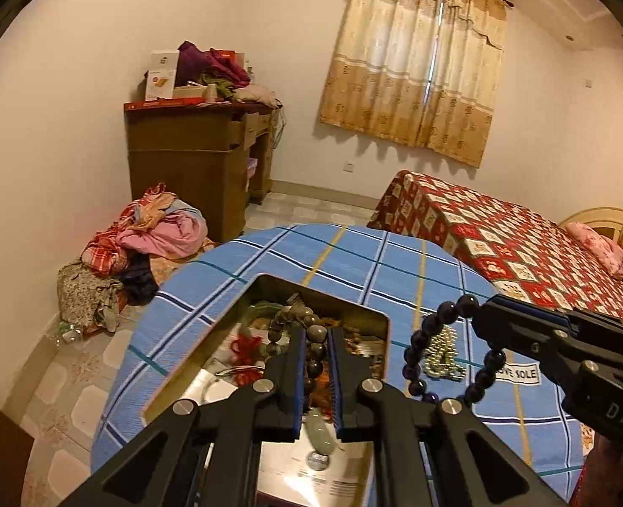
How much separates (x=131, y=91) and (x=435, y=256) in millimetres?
1439

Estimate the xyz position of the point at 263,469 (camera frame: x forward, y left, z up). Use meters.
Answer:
(0.139, 0.035, -0.155)

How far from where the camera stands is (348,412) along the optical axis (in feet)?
0.22

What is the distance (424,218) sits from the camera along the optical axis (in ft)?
3.06

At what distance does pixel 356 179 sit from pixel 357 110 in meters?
0.63

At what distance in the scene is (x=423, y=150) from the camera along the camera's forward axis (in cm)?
203.1

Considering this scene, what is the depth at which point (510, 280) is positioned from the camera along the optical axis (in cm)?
47.6

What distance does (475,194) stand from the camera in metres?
1.27

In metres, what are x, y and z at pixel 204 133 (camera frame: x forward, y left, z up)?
(0.993, 0.465, 0.529)

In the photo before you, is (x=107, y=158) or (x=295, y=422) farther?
(x=107, y=158)

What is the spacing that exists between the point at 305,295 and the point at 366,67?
2.11 m

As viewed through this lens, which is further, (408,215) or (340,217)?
(340,217)

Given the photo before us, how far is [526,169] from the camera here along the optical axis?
1.86 metres

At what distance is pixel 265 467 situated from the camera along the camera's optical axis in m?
0.14

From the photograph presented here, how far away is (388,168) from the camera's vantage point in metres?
2.16

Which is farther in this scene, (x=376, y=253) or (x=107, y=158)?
(x=107, y=158)

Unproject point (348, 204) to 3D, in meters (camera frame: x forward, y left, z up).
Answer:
(2.353, -0.334, 0.451)

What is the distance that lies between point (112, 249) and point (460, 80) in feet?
8.61

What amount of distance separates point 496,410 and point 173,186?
1.37m

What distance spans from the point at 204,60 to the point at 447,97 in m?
1.83

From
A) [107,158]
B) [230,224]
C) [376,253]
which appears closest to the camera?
[376,253]

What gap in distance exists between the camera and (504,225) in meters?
0.88

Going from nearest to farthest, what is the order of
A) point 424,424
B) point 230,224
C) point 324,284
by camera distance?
1. point 424,424
2. point 324,284
3. point 230,224
